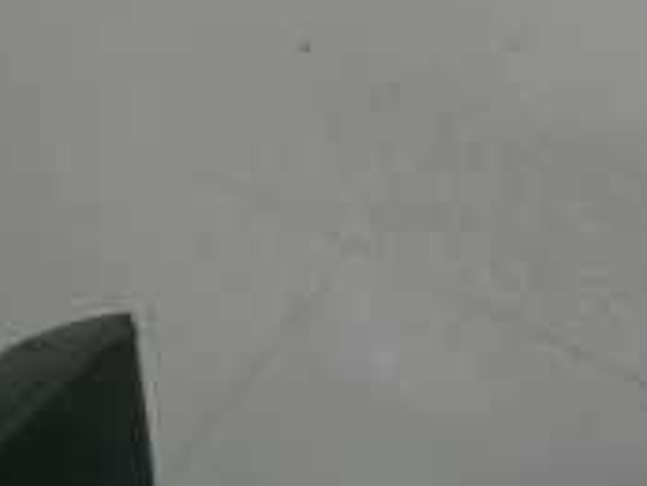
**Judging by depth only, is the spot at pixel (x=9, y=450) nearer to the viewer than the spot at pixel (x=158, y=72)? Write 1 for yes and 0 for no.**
1

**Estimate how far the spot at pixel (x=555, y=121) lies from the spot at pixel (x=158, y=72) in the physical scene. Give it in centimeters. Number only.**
10.9

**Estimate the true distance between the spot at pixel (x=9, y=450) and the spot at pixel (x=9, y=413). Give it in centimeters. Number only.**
0.4

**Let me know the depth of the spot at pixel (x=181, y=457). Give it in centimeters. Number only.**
16.3

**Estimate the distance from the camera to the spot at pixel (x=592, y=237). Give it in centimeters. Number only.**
16.3

